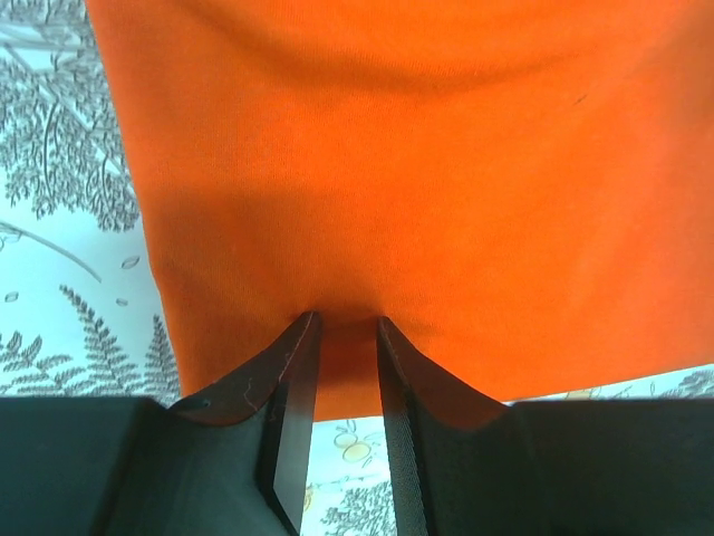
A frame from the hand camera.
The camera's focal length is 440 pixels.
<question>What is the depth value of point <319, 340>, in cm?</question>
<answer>14.1</answer>
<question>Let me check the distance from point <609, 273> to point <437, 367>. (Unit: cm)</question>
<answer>9.2</answer>
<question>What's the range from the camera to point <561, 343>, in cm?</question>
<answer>15.9</answer>
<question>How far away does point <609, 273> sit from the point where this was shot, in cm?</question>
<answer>15.1</answer>
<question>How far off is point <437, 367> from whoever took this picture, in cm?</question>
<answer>9.6</answer>
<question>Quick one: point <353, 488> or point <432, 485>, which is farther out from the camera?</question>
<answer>point <353, 488></answer>
